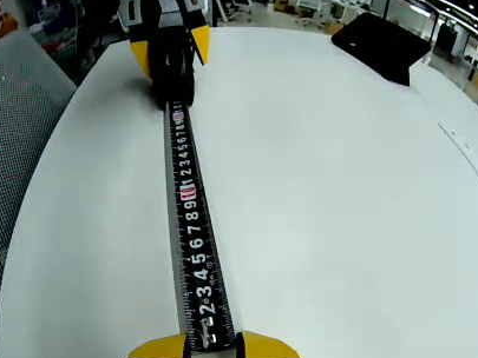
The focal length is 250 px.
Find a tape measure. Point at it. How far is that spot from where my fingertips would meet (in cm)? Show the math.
Where the fingertips would meet: pixel (221, 325), depth ≈ 12.5 cm
Tape measure: pixel (209, 330), depth ≈ 11.8 cm
Forward = object depth - fingertip depth = 11.8 - 12.5 = -0.7 cm
Right of the fingertips ≈ -0.6 cm
Down from the fingertips ≈ -0.1 cm
Distance = sqrt(forward^2 + right^2 + down^2) = sqrt((-0.7)^2 + (-0.6)^2 + (-0.1)^2) = 0.9 cm
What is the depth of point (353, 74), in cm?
33.7
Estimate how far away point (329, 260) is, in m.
0.153
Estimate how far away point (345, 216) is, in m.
0.173
